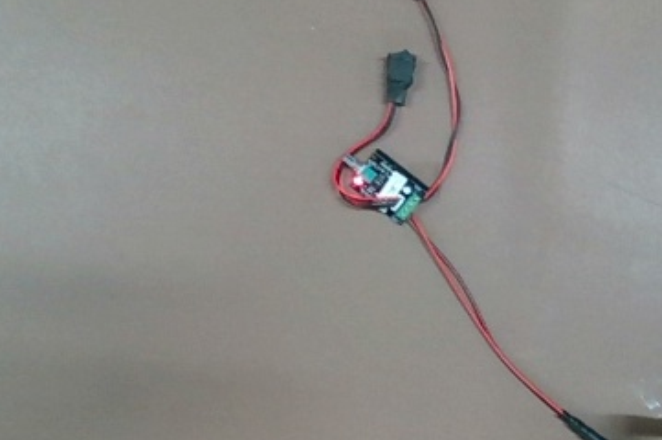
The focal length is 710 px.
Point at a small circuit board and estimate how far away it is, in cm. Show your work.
Pixel: (382, 180)
Endpoints: (358, 163), (415, 207)
Apparent size = sqrt((415 - 358)^2 + (207 - 163)^2) = 72 px
True size: about 5.3 cm
Distance = focal length * true size / apparent size = 710 * 5.3 / 72 = 52.3 cm
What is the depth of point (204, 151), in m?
0.534
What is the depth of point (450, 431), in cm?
55.0
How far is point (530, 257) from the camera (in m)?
0.539
